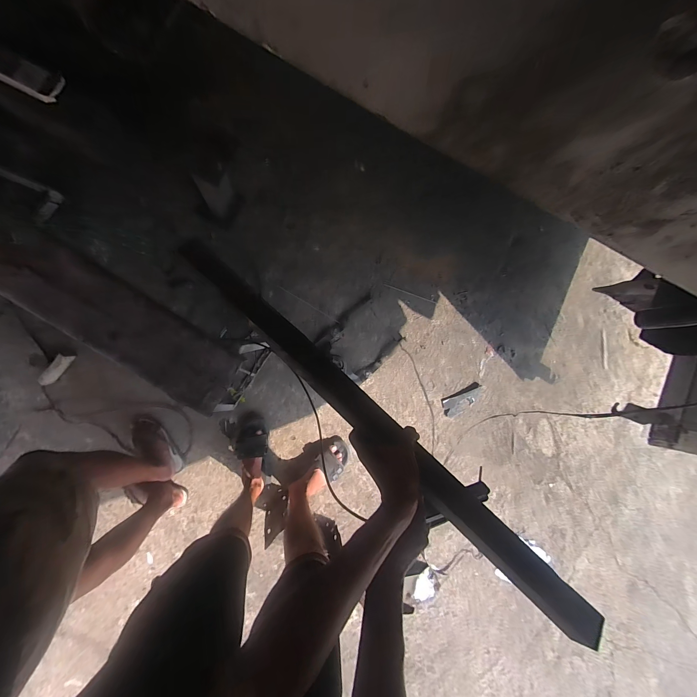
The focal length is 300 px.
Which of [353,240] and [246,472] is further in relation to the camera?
[353,240]

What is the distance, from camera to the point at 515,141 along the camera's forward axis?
11.7 cm

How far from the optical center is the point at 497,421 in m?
1.24

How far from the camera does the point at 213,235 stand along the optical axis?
112.9cm

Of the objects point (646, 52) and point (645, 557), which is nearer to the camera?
point (646, 52)

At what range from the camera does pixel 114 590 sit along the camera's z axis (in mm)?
1110

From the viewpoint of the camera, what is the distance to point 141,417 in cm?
109.7

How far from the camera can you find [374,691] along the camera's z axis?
0.35m

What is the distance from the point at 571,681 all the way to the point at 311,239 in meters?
1.95

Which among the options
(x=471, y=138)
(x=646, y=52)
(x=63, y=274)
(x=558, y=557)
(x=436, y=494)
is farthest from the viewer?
(x=558, y=557)

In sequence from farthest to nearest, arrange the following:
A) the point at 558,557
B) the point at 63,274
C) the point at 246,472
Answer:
the point at 558,557 > the point at 246,472 > the point at 63,274

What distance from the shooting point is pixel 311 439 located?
3.767 feet

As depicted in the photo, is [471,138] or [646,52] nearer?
[646,52]

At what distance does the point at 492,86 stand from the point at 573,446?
1.53 metres

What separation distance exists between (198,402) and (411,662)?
1.28m

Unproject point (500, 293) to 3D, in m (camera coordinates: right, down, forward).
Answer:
(0.666, -0.241, 1.306)

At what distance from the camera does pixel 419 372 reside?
1.22 metres

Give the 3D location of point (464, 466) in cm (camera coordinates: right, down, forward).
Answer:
(46.5, 47.5, 119.4)

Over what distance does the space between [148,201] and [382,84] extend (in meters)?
1.30

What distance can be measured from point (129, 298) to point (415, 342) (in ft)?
3.13

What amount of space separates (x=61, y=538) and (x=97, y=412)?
2.365ft

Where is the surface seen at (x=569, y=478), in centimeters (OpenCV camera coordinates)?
(91.4, 53.8, 123.0)

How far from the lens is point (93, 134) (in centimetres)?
97.3
